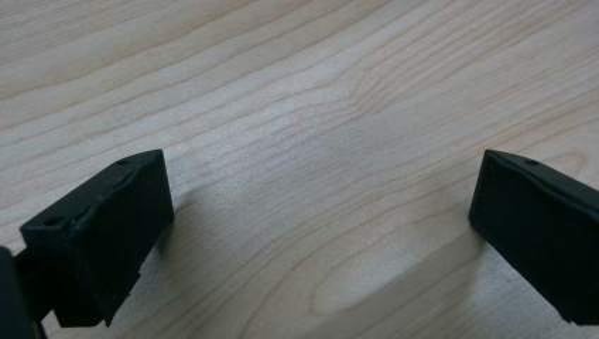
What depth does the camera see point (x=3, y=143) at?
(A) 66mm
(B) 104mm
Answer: B
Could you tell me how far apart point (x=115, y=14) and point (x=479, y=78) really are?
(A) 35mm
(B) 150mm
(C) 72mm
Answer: B
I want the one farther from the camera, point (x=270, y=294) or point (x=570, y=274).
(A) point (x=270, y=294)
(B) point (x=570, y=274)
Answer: A
